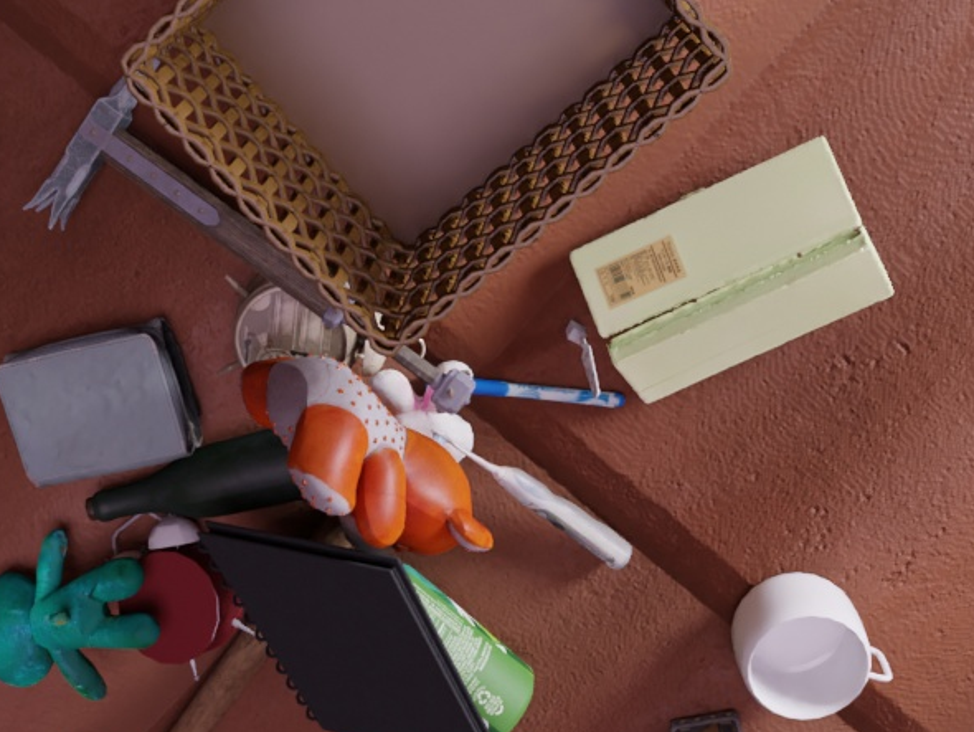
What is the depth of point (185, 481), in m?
1.06
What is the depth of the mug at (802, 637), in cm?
111.2
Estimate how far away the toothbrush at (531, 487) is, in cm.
108.2
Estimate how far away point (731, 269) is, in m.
0.98
